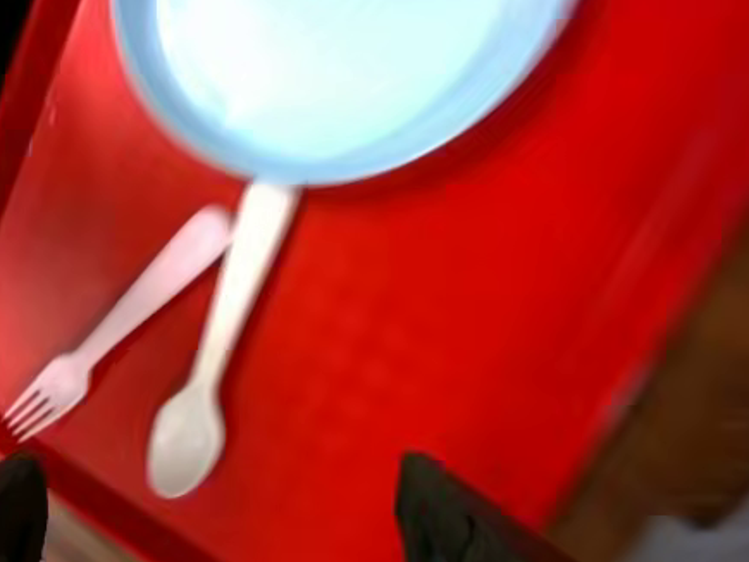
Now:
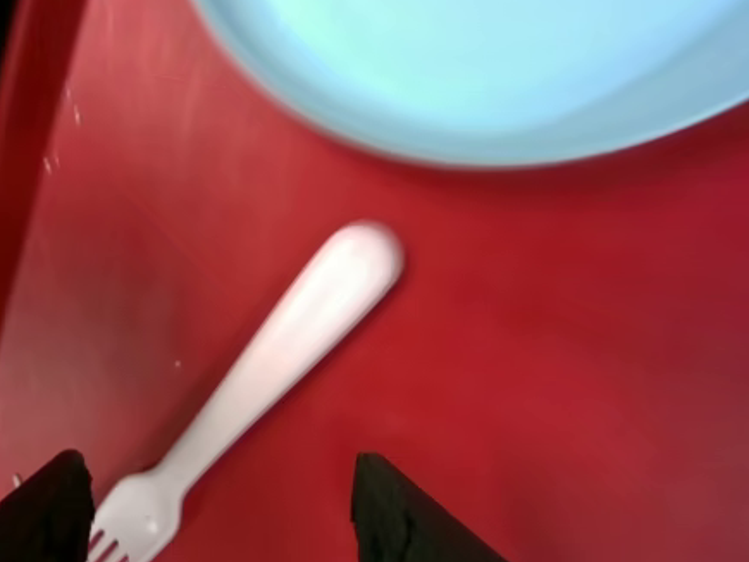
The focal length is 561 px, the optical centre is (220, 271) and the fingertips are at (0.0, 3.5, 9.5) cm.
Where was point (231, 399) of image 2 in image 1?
[124, 310]
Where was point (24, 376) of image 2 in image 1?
[2, 283]
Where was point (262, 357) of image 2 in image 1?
[145, 286]
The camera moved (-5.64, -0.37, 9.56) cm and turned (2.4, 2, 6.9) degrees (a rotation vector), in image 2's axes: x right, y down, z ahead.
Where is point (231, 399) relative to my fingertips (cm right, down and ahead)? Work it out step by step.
Same point in image 1: (124, 310)
Lens distortion: small
With the camera's turn undone = (124, 310) rotated by (-2.4, -2, -6.9) degrees = (110, 347)
Disparity in x = 110 − 231 = -121 px
Pixels from centre = 110 − 220 = -110 px
Depth = (focal length × move right − pixels from centre × move ahead) ÷ disparity = (561 × (-5.64) − (-110) × 9.56) ÷ (-121) = (-3164.04 − (-1051.6)) ÷ (-121) = -2112.44 ÷ (-121) = 17.5 cm
Right of the camera = (x − centre x) × depth ÷ focal length = (231 − 220) × 17.5 ÷ 561 = 0.3 cm
Down from the camera = (y − centre y) × depth ÷ focal length = (399 − 271) × 17.5 ÷ 561 = 4.0 cm
From the fingertips = (right, down, depth) − fingertips = (0.3, 4.0, 17.5) − (0.0, 3.5, 9.5) = (0.3, 0.5, 8.0) cm
Would closing now pinch that exact spot? no
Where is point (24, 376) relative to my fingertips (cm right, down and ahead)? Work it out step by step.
Same point in image 1: (2, 283)
Lens distortion: small
With the camera's turn undone = (2, 283) rotated by (-2.4, -2, -6.9) degrees = (-17, 335)
Disparity in x = -17 − 24 = -41 px
Pixels from centre = -17 − 220 = -237 px
Depth = (focal length × move right − pixels from centre × move ahead) ÷ disparity = (561 × (-5.64) − (-237) × 9.56) ÷ (-41) = (-3164.04 − (-2265.72)) ÷ (-41) = -898.32 ÷ (-41) = 21.9 cm
Right of the camera = (x − centre x) × depth ÷ focal length = (24 − 220) × 21.9 ÷ 561 = -7.7 cm
Down from the camera = (y − centre y) × depth ÷ focal length = (376 − 271) × 21.9 ÷ 561 = 4.1 cm
From the fingertips = (right, down, depth) − fingertips = (-7.7, 4.1, 21.9) − (0.0, 3.5, 9.5) = (-7.7, 0.6, 12.4) cm
Would closing now pinch that exact spot? no
